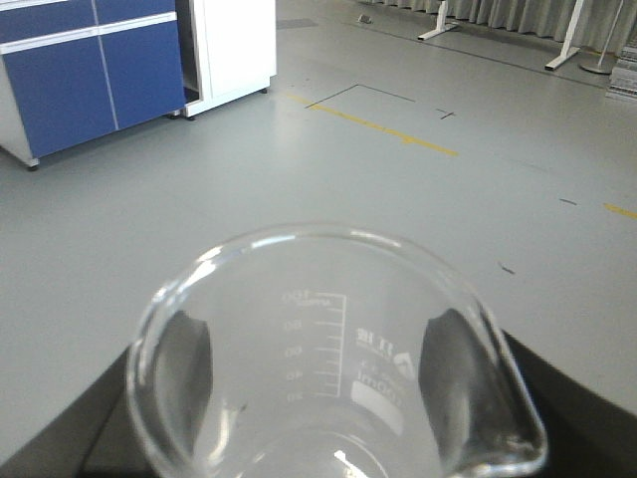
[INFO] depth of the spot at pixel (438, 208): 202.6 cm
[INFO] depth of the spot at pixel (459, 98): 304.3 cm
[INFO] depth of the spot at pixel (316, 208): 198.3 cm
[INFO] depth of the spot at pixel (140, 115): 234.3 cm
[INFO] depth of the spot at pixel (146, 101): 233.7 cm
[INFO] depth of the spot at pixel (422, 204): 204.1 cm
